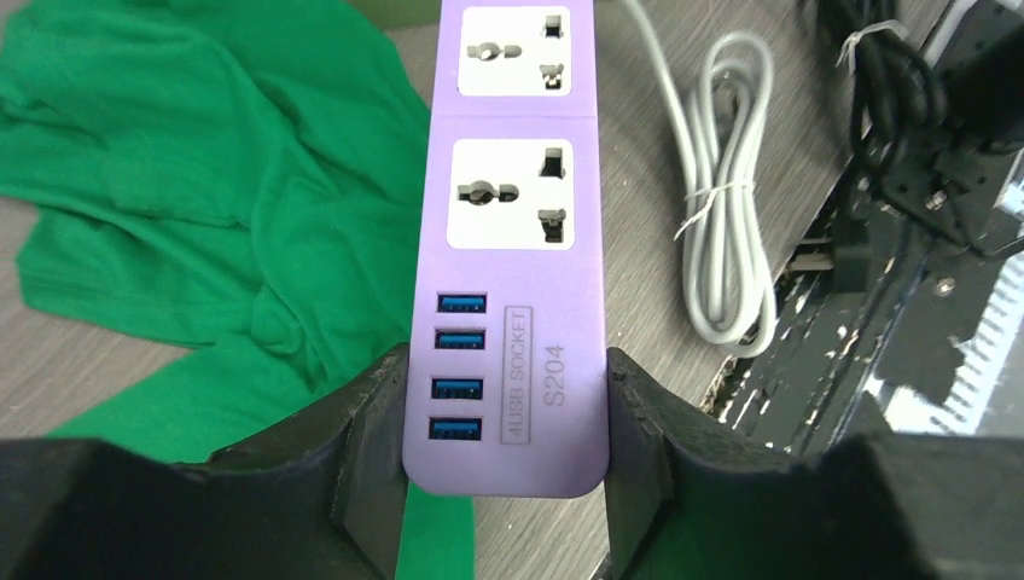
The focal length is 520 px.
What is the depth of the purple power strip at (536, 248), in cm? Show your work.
Actual size ≈ 4.8 cm
Endpoints: (419, 248), (601, 248)
Size in the image = 601 - 419 = 182 px
Depth = focal length · actual size / size in the image = 520 · 4.8 / 182 = 13.7 cm
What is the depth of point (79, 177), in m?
0.267
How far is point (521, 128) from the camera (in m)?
0.148
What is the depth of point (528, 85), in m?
0.153
